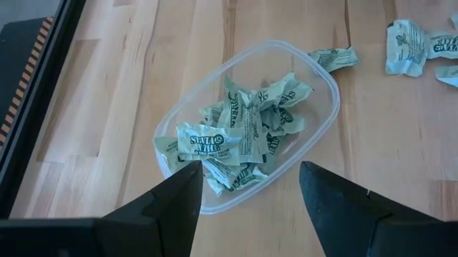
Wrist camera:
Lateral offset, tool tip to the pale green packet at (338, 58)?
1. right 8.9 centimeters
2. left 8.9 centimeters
1.
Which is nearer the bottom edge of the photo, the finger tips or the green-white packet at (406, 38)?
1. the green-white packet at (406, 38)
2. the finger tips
2.
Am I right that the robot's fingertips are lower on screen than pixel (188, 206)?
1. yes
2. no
2.
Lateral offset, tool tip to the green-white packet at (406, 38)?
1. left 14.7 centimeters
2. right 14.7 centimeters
2.
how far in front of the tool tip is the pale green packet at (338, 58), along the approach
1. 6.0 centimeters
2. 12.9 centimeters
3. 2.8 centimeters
2.
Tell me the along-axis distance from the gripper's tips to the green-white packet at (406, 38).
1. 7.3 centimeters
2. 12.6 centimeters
2.
